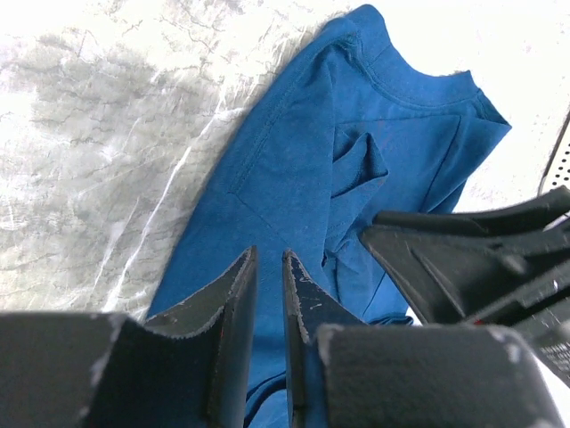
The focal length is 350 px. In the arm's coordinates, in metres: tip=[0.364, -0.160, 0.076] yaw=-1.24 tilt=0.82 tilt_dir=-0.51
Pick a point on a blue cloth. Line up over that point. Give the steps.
Blue cloth: pixel (354, 135)
Spot straight below the gripper: (209, 218)
Offset right in the picture ~ 0.111 m
Offset up in the picture ~ 0.035 m
Picture right, in the arm's axes = (cos(yaw), sin(yaw)) = (cos(-1.24), sin(-1.24)) = (0.325, -0.946)
Picture up, in the arm's axes = (-sin(yaw), cos(yaw)) = (0.946, 0.325)
Move = offset right * picture right + offset up * picture up = 0.111 * (0.325, -0.946) + 0.035 * (0.946, 0.325) = (0.069, -0.094) m
Goal = tip + move = (0.364, -0.160) + (0.069, -0.094) = (0.433, -0.254) m
Distance to move = sqrt(0.069**2 + (-0.094)**2) = 0.117 m
Already lined up (within 0.02 m)? 0.117 >= 0.02, so no
